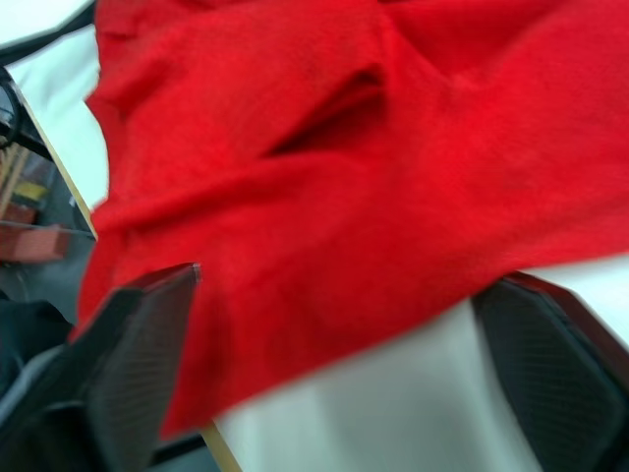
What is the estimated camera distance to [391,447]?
0.309 feet

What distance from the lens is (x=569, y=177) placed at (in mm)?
85

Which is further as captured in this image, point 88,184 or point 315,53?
point 88,184

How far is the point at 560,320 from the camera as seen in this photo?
0.067m

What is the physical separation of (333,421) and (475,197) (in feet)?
0.222

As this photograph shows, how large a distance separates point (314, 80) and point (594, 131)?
0.228 ft

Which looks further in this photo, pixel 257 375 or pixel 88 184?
pixel 88 184

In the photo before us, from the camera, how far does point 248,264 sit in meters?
0.112

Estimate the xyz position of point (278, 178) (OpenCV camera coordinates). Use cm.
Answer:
(-1.1, -1.6, 11.4)

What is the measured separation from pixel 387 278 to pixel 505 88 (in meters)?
0.055

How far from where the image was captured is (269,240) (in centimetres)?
11.2

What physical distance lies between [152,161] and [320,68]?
6.8cm

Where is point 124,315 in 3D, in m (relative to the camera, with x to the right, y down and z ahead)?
(-0.034, 0.015, 0.068)

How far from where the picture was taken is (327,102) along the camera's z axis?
108mm

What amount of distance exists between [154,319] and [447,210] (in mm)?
68

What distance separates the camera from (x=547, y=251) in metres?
0.083

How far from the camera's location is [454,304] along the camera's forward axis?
0.087 metres

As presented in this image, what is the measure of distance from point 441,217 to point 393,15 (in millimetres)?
57

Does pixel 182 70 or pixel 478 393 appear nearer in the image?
pixel 478 393

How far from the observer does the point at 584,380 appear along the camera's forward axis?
62 millimetres

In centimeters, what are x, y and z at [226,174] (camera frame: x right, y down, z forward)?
(-2.7, -1.8, 11.9)
